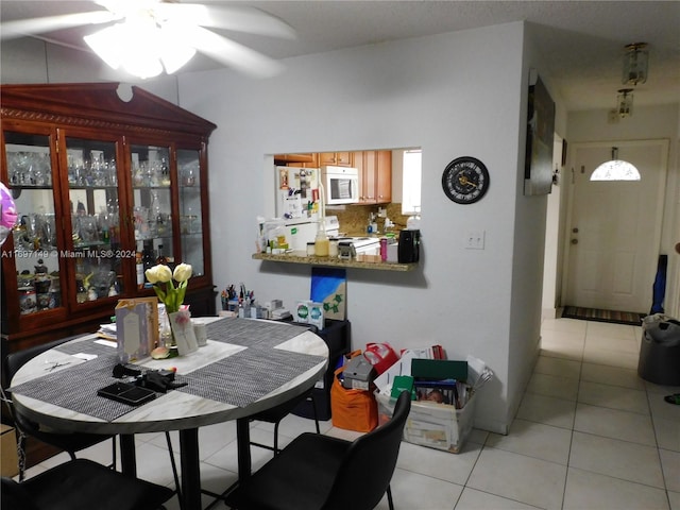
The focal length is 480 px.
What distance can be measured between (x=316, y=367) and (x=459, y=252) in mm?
1444

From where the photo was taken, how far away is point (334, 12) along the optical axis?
2.48 metres

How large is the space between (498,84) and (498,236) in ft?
2.87

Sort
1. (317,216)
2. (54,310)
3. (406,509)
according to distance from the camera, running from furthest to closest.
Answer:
(317,216) → (54,310) → (406,509)

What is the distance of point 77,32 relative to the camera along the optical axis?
288cm

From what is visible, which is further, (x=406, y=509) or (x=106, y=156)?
(x=106, y=156)

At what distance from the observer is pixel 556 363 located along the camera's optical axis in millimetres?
4121

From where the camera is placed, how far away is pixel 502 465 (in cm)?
261

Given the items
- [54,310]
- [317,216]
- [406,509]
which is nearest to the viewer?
[406,509]

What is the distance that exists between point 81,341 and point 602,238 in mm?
5540

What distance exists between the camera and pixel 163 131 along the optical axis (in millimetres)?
3332

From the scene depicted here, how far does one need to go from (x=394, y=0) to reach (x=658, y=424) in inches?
119

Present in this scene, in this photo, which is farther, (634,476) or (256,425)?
(256,425)

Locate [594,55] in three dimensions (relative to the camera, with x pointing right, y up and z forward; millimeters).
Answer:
(1734, 1358, 3242)

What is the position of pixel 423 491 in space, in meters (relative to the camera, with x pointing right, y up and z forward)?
(0.42, -1.19, 2.39)

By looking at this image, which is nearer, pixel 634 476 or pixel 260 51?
pixel 634 476

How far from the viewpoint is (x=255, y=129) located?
356cm

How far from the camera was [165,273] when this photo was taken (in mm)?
1918

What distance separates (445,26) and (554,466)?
2523 millimetres

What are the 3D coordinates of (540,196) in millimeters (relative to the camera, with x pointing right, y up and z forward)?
(1538, 453, 3654)

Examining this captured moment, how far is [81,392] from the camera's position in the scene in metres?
1.63

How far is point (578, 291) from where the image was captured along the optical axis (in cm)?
584

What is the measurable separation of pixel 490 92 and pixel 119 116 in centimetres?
228
